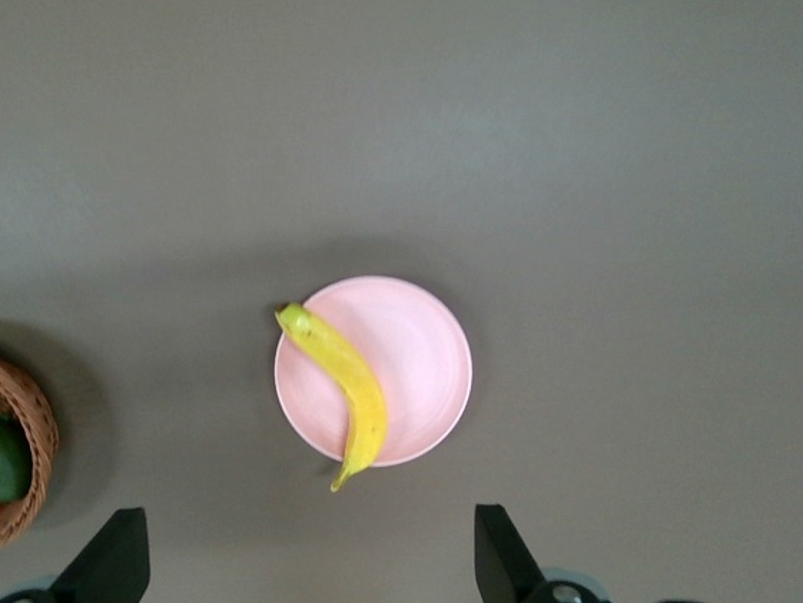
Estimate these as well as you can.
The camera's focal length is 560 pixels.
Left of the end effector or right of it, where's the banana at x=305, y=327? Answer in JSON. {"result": "left"}
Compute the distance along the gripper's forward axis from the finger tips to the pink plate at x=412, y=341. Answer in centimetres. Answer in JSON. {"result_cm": 40.0}
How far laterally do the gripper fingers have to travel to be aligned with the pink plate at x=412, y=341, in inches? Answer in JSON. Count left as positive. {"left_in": -3.1}
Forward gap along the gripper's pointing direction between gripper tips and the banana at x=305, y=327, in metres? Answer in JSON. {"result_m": 0.360}
